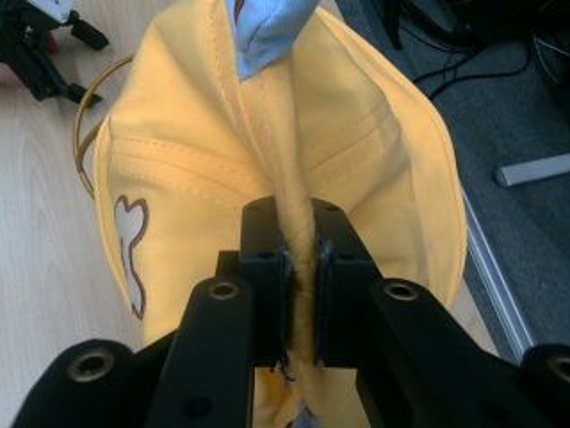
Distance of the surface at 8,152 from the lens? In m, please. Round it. 0.40 m, roughly.
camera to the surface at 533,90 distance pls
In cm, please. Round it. Roughly 167 cm.
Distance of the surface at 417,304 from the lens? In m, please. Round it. Depth: 0.07 m.
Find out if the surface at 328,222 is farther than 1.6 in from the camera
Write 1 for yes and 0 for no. 1
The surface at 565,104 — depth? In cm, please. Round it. Looks like 170 cm.
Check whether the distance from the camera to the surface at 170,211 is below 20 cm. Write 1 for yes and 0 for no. 1
